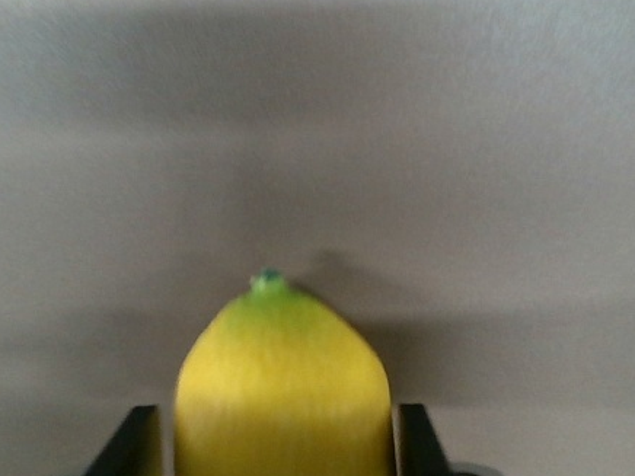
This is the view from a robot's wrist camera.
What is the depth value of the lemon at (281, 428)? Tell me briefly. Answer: The camera sees the lemon at (281, 428) at a depth of 0.13 m.
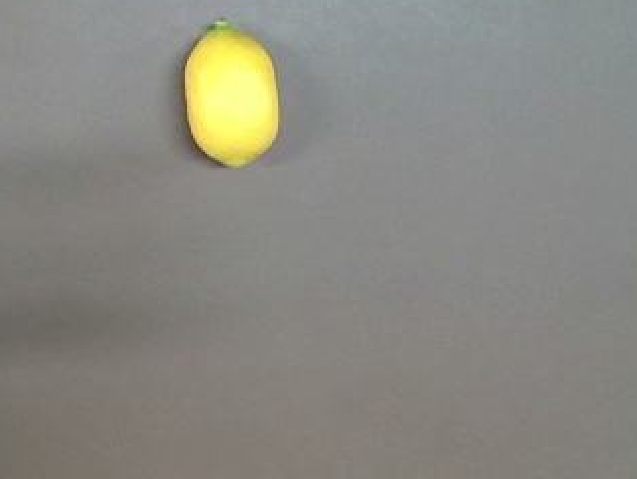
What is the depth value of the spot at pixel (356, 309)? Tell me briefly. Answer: The camera sees the spot at pixel (356, 309) at a depth of 0.59 m.
